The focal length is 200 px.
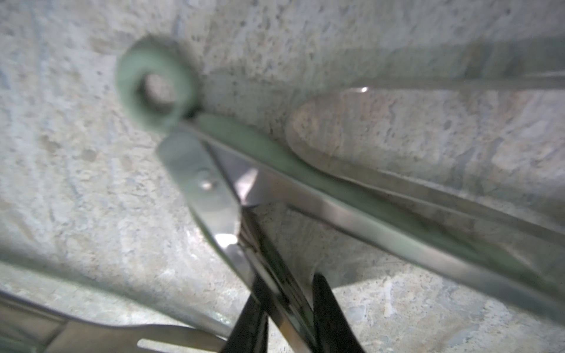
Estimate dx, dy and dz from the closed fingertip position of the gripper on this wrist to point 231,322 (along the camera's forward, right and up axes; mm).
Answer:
(13, -31, -25)

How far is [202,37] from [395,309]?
0.14 m

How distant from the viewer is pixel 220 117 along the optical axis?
6.5cm

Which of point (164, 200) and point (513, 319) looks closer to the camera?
point (164, 200)

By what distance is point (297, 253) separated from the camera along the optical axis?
8.8 cm

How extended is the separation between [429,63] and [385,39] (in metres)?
0.01

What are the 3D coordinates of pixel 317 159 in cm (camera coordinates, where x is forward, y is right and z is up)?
(6.8, 1.0, 0.5)

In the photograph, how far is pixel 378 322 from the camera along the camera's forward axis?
10.6 cm

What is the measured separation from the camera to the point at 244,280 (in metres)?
0.07

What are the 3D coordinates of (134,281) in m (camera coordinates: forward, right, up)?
(0.098, -0.076, -0.050)

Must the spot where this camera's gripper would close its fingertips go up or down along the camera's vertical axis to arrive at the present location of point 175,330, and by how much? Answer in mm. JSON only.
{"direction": "down", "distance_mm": 27}

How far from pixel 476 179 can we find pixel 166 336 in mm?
155

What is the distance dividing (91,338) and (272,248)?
0.09 meters

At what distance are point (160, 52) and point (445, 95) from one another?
90 millimetres

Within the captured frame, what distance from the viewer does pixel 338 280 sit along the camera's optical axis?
0.311ft

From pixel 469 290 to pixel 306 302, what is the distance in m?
0.08

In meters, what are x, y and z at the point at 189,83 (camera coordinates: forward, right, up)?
(0.062, -0.031, 0.027)

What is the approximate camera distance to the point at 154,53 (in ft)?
0.20

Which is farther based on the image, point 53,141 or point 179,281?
point 179,281

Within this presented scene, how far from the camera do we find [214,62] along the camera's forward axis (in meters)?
0.06

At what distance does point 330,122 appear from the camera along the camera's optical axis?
0.07 metres

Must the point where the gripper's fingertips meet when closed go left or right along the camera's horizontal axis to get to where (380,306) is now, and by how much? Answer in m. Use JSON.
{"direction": "right", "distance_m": 0.047}

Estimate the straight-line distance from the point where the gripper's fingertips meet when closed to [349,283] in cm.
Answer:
2.9

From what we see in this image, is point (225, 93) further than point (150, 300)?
No

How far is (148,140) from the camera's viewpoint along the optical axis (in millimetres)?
71
